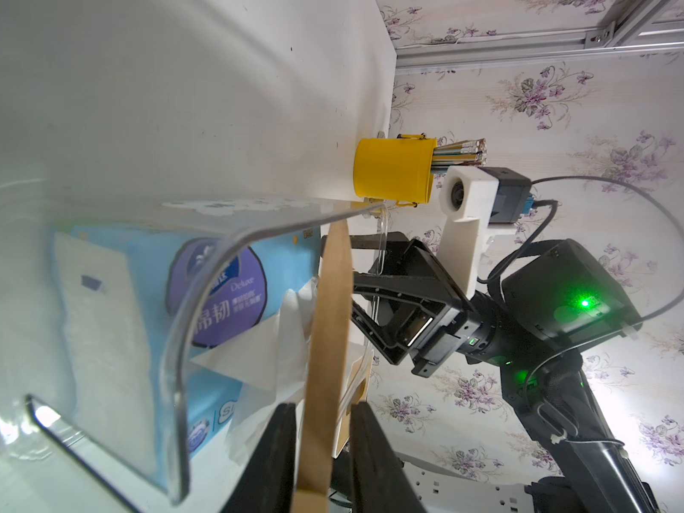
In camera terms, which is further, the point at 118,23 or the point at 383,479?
the point at 118,23

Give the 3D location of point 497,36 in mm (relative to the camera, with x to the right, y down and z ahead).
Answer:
(318, -425, 606)

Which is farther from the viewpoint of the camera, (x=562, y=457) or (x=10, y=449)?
(x=562, y=457)

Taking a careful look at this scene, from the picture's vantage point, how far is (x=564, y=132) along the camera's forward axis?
639 millimetres

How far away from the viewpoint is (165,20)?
143 millimetres

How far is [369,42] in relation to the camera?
448 mm

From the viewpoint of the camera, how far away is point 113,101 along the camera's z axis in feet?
0.412

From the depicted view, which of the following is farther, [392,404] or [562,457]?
[392,404]

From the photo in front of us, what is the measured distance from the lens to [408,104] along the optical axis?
0.724 meters

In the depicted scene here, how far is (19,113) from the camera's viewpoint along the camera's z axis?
0.319ft

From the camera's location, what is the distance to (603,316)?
22.5cm

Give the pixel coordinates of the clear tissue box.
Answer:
[176, 377]

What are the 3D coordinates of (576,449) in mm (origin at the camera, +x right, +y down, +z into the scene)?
(209, 162, 272)

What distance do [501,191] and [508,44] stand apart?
23.53 inches

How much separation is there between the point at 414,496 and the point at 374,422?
2.3 centimetres

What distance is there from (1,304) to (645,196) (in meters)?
0.918

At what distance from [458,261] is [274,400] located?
16.4 cm

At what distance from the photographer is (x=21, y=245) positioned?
104 millimetres
